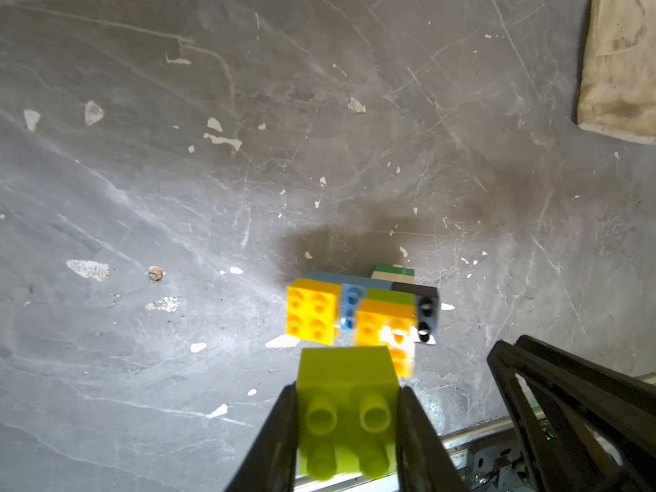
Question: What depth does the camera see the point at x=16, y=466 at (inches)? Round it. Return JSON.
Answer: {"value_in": 8}

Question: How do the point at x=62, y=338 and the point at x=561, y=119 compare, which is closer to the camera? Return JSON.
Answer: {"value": "point at x=62, y=338"}

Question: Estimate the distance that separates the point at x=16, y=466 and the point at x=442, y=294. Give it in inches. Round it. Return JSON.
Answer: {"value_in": 13}

